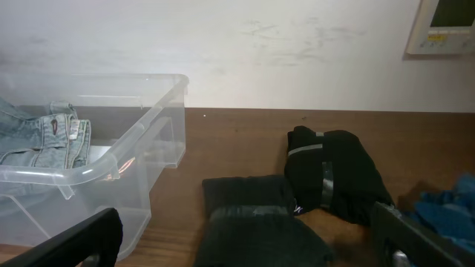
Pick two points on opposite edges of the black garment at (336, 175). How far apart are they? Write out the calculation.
True size ≈ 12.3 cm
Endpoints: (285, 170), (381, 180)
Apparent size = √((381 − 285)² + (180 − 170)²) = 97 px
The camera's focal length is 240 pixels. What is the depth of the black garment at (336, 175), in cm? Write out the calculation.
Depth = focal length × true size ÷ apparent size = 240 × 12.3 ÷ 97 = 30.4 cm
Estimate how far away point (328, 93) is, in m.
0.591
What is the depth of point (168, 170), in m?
0.406
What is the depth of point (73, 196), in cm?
20.8
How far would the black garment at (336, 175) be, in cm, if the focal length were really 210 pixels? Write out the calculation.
Depth = focal length × true size ÷ apparent size = 210 × 12.3 ÷ 97 = 26.6 cm
